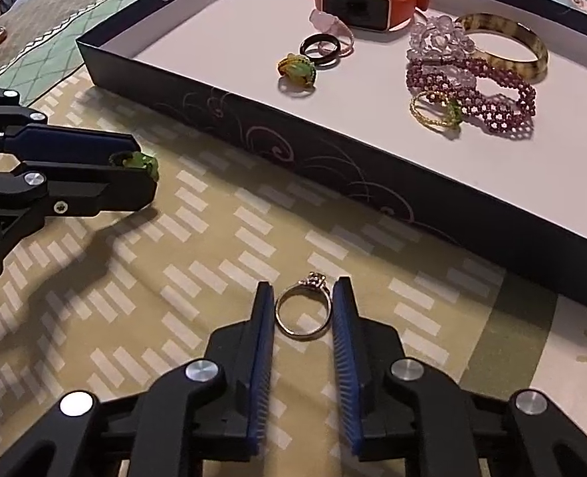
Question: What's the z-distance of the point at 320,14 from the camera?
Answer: about 20.5cm

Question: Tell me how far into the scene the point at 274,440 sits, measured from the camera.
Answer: about 11.0cm

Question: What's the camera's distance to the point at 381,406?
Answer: about 7.8cm

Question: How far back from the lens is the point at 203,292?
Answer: about 13.8cm

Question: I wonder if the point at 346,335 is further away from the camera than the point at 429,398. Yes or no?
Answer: yes

